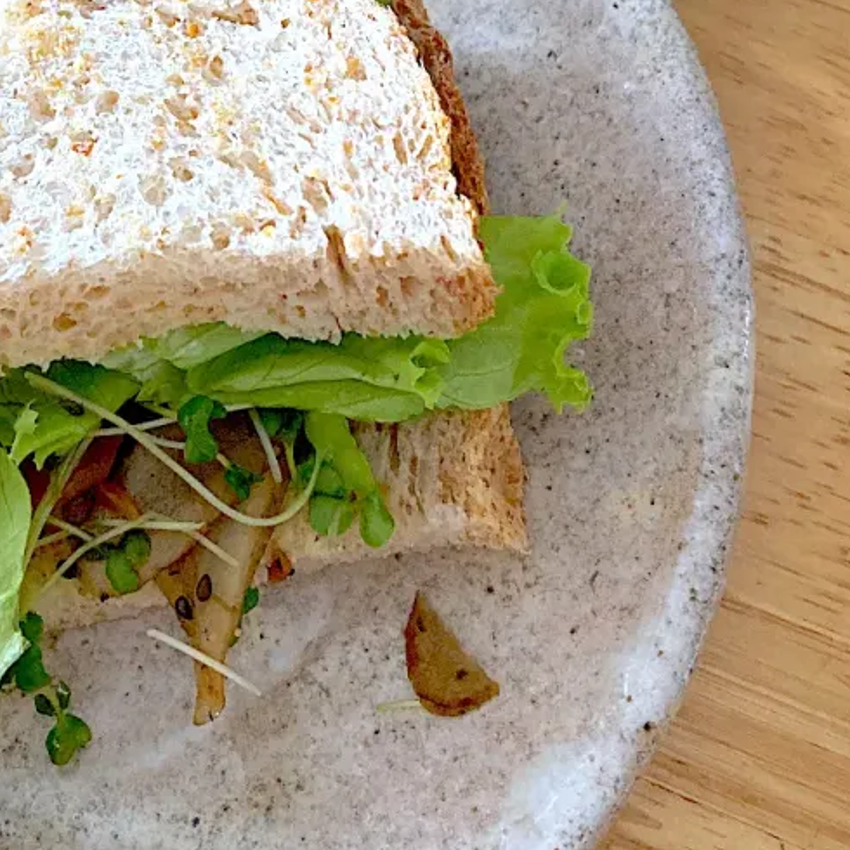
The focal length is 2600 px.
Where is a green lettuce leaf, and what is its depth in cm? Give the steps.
Location: (398, 361)
Edges: (136, 392), (588, 313)
Span in the image = √((588 - 136)² + (392 - 313)²) = 459 px
Real span ≈ 6.8 cm
Distance from the camera = focal length · real span / span in the image = 2600 · 6.8 / 459 = 38.5 cm
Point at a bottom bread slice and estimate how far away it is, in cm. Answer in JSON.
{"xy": [403, 455], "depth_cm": 38.6}
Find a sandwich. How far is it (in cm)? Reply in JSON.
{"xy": [54, 248], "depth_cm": 37.4}
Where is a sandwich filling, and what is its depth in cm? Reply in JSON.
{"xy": [129, 484], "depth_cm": 39.7}
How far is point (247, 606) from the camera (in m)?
0.381
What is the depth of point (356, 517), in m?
0.382
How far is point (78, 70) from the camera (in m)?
0.392
